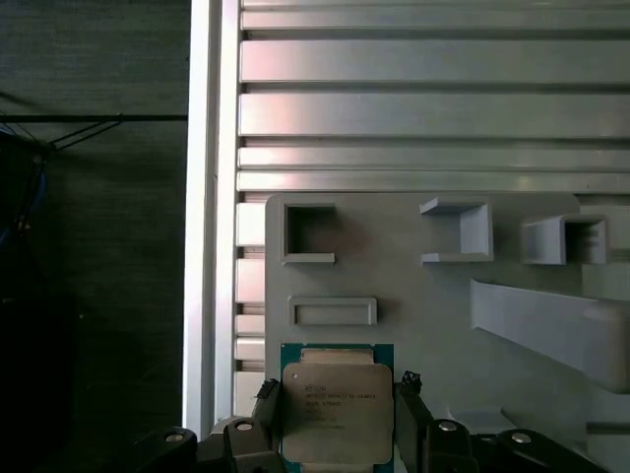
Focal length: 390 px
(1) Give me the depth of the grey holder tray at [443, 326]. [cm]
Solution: Estimated at 26.6 centimetres.
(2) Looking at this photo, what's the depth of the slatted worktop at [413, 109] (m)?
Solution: Approximately 0.278 metres.
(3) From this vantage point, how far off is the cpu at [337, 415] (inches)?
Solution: I'd estimate 6.0 inches.
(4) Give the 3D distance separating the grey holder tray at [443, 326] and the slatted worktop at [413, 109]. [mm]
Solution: Roughly 154 millimetres in a straight line.
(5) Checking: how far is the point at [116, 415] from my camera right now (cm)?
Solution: Looks like 111.1 centimetres.
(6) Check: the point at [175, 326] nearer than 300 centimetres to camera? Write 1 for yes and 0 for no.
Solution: 1
